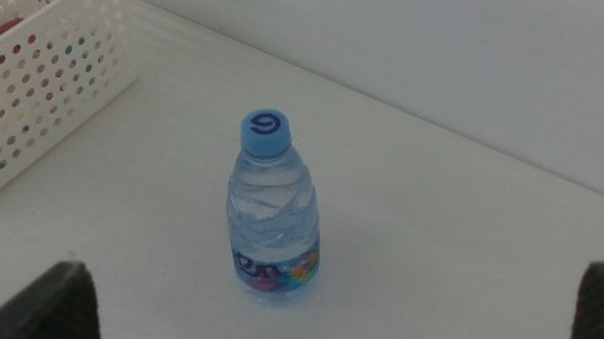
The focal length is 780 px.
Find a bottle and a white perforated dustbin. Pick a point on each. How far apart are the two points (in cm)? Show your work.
Bottle: pixel (277, 212), depth ≈ 50.6 cm
White perforated dustbin: pixel (0, 62), depth ≈ 60.8 cm
Difference across the image ≈ 24.1 cm
Depth difference = 60.8 − 50.6 = 10.2 cm
Straight-line distance = √(difference across the image² + depth difference²) = √(24.1² + 10.2²) = 26.2 cm
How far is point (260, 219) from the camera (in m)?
0.51
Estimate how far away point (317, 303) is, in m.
0.59
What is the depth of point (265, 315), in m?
0.58
